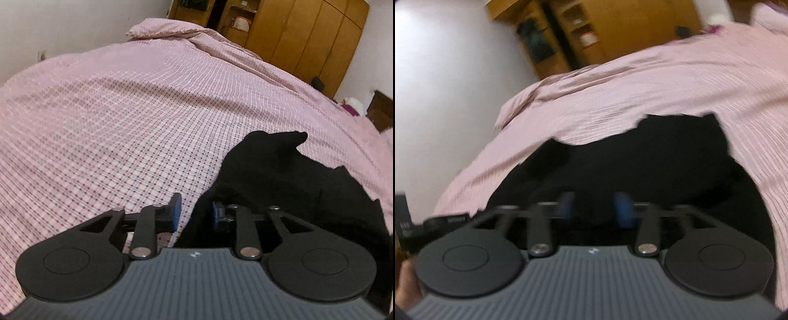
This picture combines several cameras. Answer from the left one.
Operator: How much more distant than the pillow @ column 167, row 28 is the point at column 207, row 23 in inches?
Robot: 64.7 in
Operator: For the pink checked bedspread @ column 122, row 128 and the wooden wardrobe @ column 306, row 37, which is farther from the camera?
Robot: the wooden wardrobe
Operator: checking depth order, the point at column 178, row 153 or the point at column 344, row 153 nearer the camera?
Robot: the point at column 178, row 153
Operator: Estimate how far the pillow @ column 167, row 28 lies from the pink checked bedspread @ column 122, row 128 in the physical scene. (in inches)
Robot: 32.8 in
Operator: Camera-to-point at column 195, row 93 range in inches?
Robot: 13.2 in
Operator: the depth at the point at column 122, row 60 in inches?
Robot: 16.6 in
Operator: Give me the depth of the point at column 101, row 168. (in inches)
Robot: 6.7 in
